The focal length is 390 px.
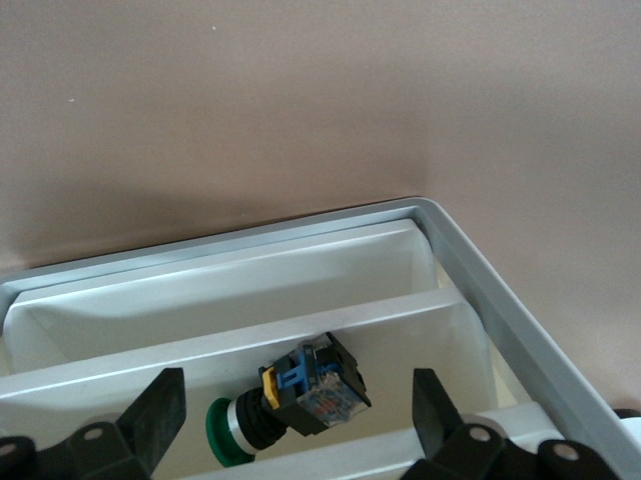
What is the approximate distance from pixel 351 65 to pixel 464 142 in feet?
0.29

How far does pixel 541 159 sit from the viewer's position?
0.845 feet

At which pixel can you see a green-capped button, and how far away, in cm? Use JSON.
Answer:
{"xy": [226, 445], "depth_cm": 19.2}

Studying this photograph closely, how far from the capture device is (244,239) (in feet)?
0.79

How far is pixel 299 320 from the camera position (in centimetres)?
19.2

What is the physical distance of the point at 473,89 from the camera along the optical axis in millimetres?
223

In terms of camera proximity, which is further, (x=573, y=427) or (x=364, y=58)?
(x=364, y=58)

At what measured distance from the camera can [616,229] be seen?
306mm

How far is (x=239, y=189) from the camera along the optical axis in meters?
0.24

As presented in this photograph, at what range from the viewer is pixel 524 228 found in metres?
0.29

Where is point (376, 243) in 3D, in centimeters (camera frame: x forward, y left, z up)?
(24.5, -3.3, 0.1)

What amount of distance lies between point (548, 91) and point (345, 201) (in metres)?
0.14

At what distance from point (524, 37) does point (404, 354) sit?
184 mm

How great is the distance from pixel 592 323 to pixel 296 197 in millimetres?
325

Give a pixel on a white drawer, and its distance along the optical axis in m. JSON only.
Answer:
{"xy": [240, 340], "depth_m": 0.187}

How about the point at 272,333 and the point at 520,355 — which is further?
the point at 272,333

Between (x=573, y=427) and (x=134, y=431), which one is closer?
(x=134, y=431)

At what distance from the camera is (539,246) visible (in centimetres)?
30.4

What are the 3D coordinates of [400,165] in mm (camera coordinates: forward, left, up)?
(245, -48, 50)
